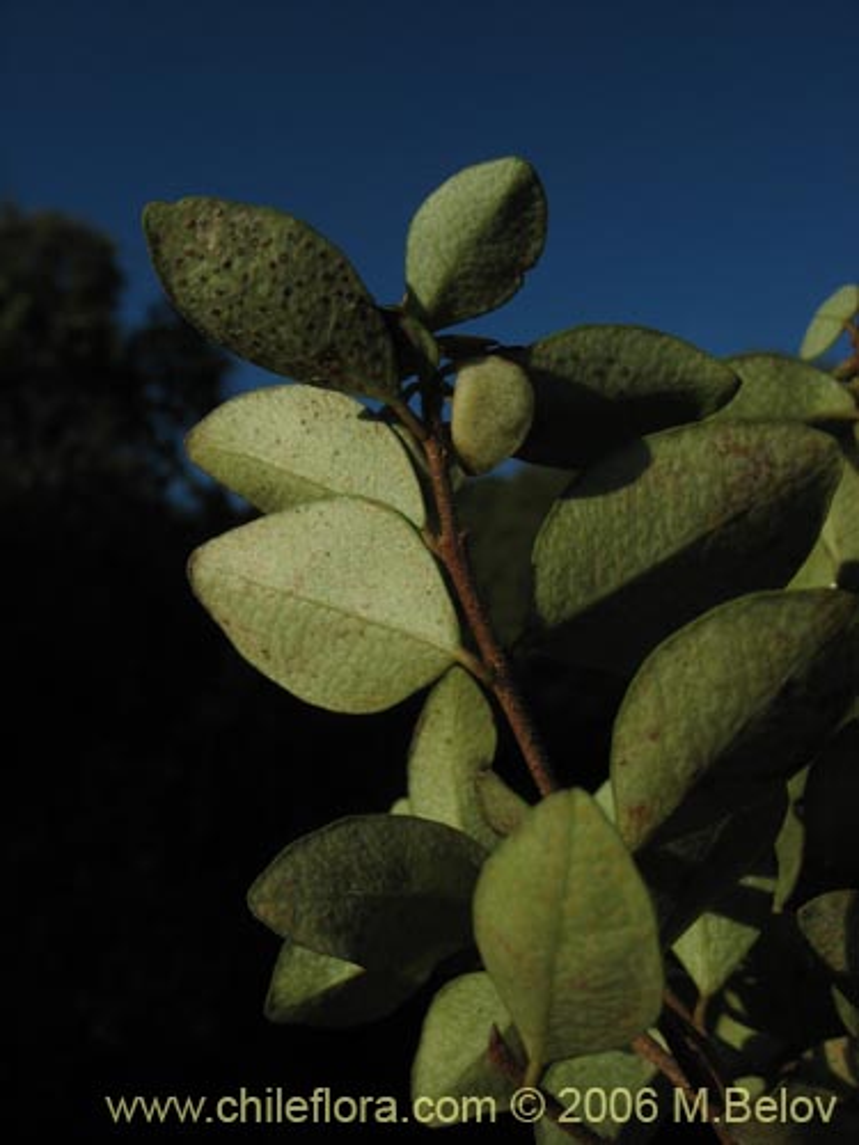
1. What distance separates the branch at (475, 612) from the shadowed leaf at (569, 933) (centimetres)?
3.4
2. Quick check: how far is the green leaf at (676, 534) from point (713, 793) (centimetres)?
2.3
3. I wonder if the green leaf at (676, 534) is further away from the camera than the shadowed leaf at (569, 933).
yep
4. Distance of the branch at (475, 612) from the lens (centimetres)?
16.1
